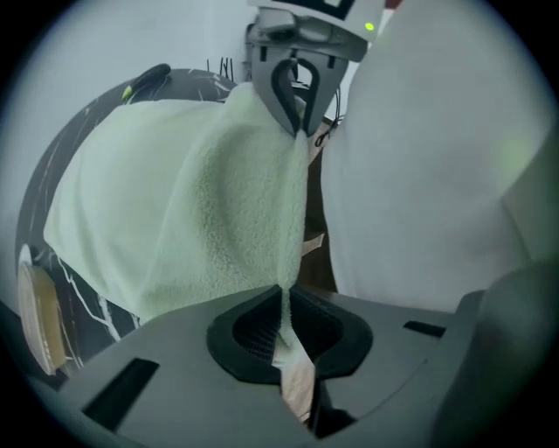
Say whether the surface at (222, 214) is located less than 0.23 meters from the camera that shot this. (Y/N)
Y
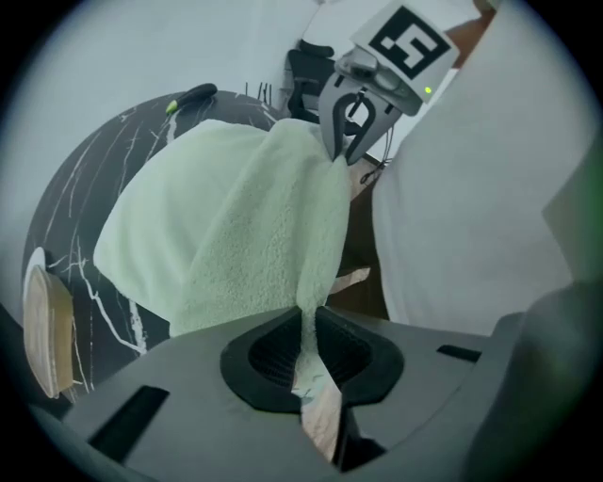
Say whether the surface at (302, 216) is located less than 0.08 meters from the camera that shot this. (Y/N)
N
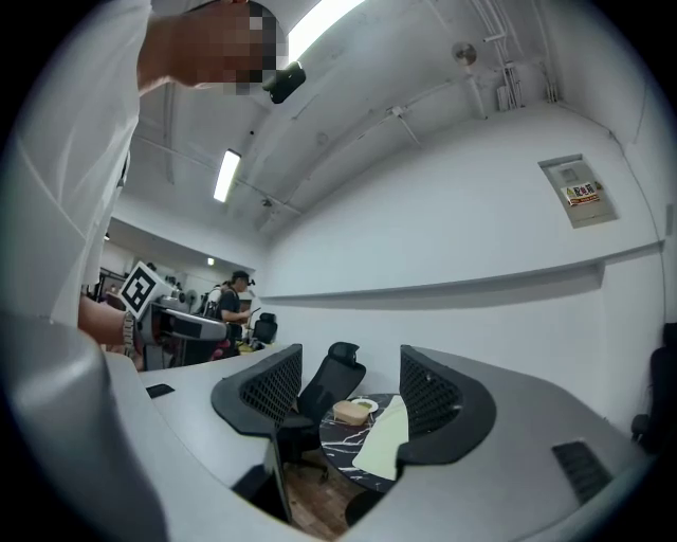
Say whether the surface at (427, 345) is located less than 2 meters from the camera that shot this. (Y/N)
Y
